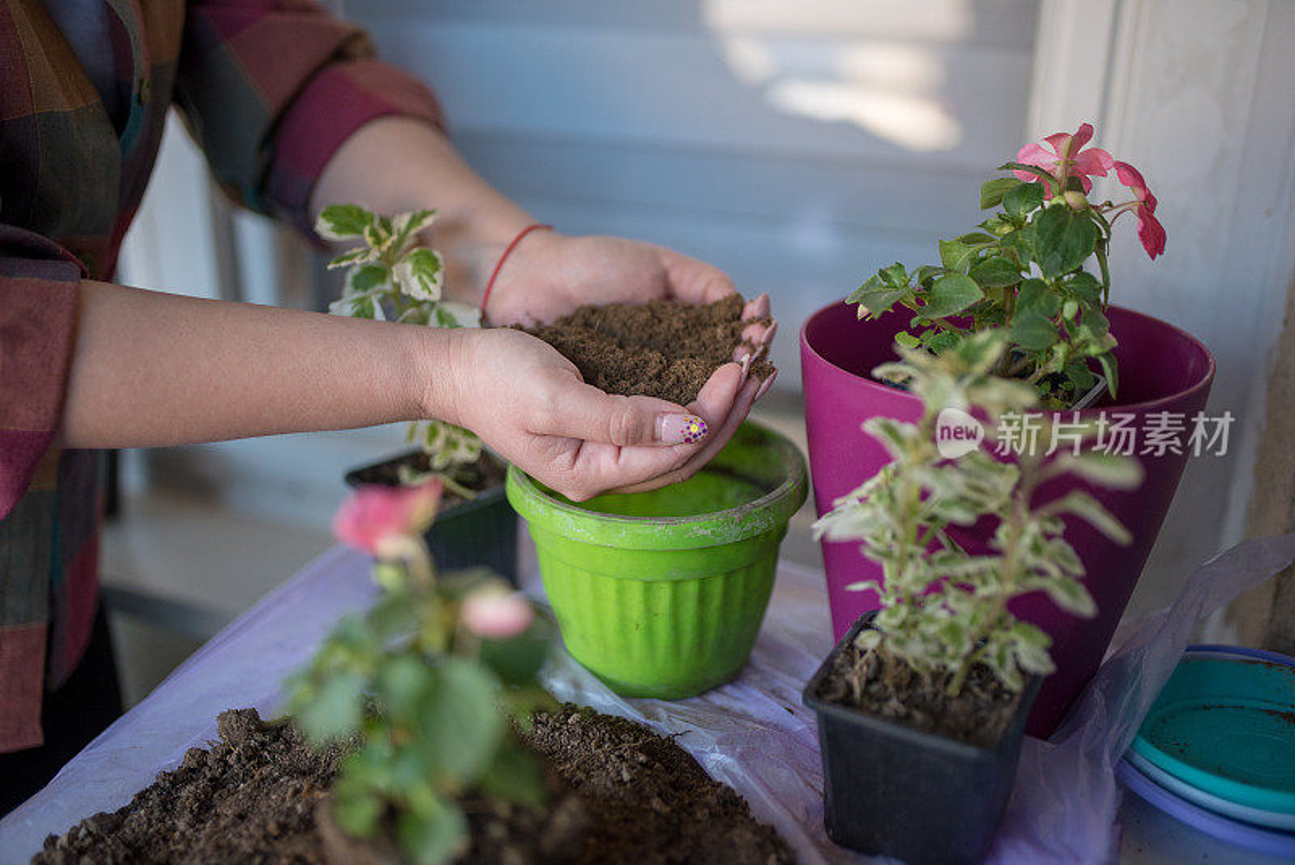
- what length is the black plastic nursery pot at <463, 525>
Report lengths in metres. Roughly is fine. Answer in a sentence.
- The object referred to as the black plastic nursery pot at <463, 525> is roughly 0.10 metres long.
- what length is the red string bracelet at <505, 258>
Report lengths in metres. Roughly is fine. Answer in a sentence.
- The object referred to as the red string bracelet at <505, 258> is roughly 0.06 metres long.
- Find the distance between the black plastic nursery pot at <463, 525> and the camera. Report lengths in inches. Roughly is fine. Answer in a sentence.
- The black plastic nursery pot at <463, 525> has a depth from the camera of 33 inches.
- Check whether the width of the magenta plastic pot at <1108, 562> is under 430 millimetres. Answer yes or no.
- Yes
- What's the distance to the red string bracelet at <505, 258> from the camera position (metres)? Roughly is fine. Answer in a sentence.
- The estimated depth of the red string bracelet at <505, 258> from the camera is 0.83 metres.
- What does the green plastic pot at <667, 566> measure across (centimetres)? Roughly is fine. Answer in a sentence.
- The physical width of the green plastic pot at <667, 566> comes out to 15 centimetres.
